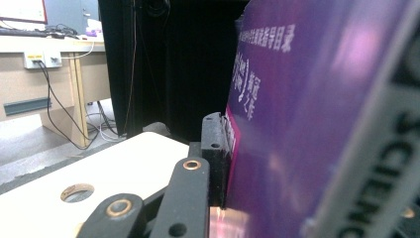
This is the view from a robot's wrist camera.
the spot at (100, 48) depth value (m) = 1.42
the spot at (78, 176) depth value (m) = 0.39
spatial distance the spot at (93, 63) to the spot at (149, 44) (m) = 0.41
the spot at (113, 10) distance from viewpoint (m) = 1.20
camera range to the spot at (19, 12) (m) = 1.28
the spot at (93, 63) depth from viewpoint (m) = 1.41
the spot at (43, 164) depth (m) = 1.30
